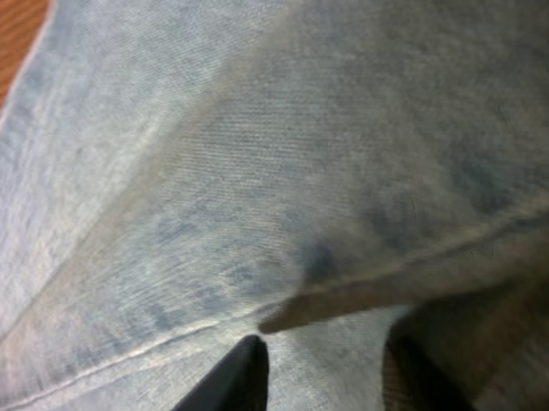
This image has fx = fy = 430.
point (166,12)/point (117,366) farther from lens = point (117,366)
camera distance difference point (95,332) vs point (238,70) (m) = 0.09
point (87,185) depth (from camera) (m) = 0.17
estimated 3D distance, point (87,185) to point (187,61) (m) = 0.08
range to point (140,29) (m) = 0.12
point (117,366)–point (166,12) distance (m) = 0.15
